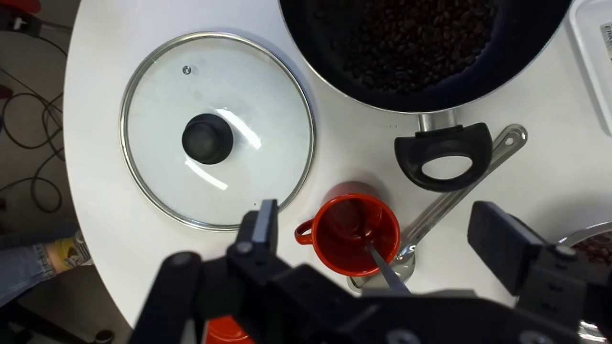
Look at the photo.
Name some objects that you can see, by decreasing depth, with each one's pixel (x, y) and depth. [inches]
red mug: [352, 213], 17.5 in
metal ladle: [513, 137], 16.2 in
glass pot lid: [214, 126], 15.9 in
metal spoon: [393, 281], 14.0 in
black frying pan: [522, 28], 13.7 in

